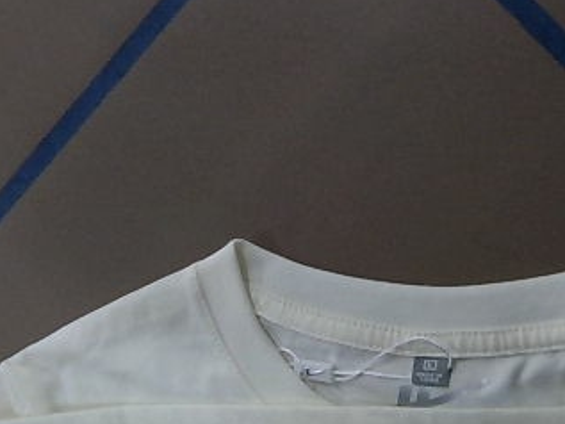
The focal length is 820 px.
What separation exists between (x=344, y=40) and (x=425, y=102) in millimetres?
42

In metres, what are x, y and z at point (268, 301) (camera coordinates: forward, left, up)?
(0.348, 0.006, -0.038)

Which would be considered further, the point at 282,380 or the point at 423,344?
the point at 282,380

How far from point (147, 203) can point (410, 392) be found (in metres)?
0.141

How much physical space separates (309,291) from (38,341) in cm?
13.4

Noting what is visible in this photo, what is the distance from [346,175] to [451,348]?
82mm

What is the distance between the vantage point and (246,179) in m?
0.352

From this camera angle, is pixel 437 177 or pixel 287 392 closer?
pixel 437 177

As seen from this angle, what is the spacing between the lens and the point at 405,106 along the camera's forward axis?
328mm

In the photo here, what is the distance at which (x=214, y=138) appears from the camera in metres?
0.357

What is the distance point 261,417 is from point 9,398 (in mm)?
124

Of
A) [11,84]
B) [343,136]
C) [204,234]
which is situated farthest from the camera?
[11,84]

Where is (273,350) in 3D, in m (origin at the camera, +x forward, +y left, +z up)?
(0.349, 0.004, -0.058)

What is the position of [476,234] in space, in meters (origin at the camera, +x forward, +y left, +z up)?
(0.321, -0.077, -0.009)

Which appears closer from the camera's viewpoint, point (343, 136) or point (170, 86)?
point (343, 136)

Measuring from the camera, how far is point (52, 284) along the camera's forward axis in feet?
1.257

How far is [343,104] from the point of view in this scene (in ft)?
1.104

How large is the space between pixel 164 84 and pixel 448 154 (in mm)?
128

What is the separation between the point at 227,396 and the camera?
0.357 meters

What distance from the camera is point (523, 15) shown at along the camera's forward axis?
310 millimetres

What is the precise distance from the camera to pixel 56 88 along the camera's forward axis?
38.2cm

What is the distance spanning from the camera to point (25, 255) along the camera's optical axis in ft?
1.271

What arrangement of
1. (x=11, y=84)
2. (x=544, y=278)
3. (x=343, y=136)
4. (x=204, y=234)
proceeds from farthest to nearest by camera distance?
(x=11, y=84), (x=204, y=234), (x=343, y=136), (x=544, y=278)
